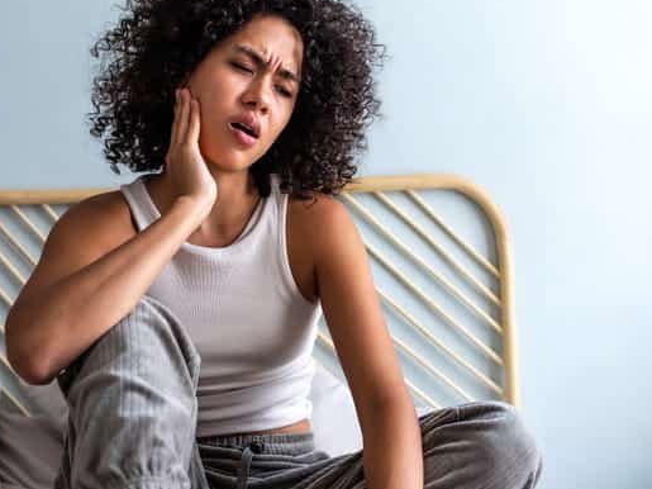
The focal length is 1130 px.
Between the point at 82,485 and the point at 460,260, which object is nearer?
the point at 82,485

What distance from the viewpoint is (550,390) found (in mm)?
2271

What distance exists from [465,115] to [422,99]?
0.09 metres

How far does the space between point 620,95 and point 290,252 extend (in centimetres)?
104

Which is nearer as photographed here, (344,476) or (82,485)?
(82,485)

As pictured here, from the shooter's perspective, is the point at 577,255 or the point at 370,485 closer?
the point at 370,485

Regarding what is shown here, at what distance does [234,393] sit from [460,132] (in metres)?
0.97

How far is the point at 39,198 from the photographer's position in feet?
7.42

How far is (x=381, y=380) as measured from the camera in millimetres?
1393

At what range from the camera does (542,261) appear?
2.27 meters

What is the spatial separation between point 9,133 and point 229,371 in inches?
40.1

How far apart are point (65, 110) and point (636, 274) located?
1198 mm

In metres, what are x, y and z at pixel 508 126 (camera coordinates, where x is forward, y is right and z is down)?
(2.28, 0.37, -0.24)

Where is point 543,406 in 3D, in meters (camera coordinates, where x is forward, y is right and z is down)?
(2.27, 0.44, 0.32)

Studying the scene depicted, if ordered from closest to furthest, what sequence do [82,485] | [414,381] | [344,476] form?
[82,485] < [344,476] < [414,381]

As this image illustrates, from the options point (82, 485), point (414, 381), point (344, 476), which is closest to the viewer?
point (82, 485)

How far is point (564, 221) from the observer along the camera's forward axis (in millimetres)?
2275

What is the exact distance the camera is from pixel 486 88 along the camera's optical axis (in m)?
2.28

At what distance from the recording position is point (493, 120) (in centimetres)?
228

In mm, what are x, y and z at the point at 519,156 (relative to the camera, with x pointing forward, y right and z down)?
(2276, 392, -178)

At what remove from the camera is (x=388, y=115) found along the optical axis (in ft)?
7.45

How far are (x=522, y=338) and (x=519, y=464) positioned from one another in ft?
3.45

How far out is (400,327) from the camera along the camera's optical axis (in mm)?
2270
